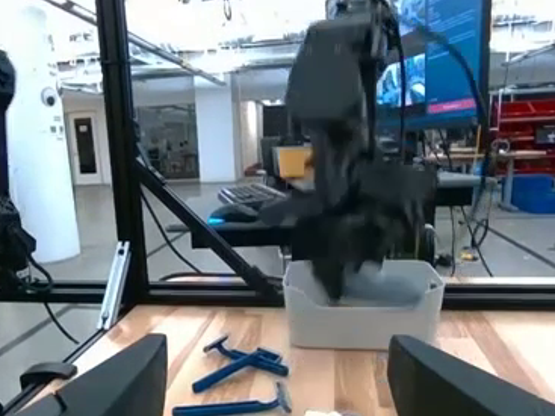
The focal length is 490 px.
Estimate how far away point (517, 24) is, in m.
4.670
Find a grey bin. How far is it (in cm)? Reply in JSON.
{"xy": [366, 310], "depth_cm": 57.0}
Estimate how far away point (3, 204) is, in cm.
83.1
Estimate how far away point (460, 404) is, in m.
0.077
